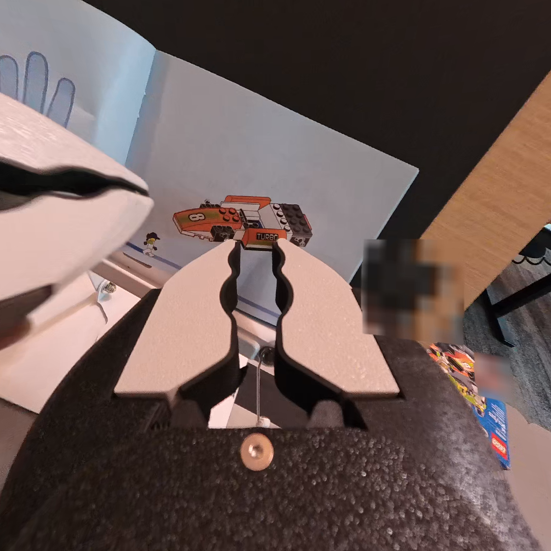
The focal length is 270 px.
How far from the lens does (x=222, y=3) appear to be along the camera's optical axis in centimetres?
10.8

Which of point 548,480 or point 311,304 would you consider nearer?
point 311,304

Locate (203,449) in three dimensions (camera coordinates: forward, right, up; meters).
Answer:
(0.051, -0.014, -0.031)

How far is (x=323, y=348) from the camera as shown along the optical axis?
76mm

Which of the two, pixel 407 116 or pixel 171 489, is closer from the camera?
pixel 171 489

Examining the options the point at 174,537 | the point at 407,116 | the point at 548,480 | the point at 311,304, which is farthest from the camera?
the point at 548,480

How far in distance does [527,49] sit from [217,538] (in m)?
0.177

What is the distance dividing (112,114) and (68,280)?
9.0 centimetres

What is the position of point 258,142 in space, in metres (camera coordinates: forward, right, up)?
(0.126, -0.009, 0.064)

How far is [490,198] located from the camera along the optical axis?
12.8 centimetres

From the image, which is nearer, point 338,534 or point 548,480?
point 338,534

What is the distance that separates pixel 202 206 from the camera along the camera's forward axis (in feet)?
0.451

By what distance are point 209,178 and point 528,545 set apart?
0.474 feet

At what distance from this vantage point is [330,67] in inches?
4.47

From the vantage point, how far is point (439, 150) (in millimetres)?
122

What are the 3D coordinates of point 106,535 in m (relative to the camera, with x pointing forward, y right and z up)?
(0.041, -0.025, -0.038)

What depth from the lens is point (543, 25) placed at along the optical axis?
105 millimetres

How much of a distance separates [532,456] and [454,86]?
21.30 inches

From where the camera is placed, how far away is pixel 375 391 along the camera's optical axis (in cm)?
6.7

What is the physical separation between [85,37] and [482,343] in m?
2.199

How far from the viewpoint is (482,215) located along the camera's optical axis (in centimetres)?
13.1

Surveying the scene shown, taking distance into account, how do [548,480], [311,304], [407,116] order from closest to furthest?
[311,304]
[407,116]
[548,480]

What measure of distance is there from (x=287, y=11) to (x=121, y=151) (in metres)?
0.098
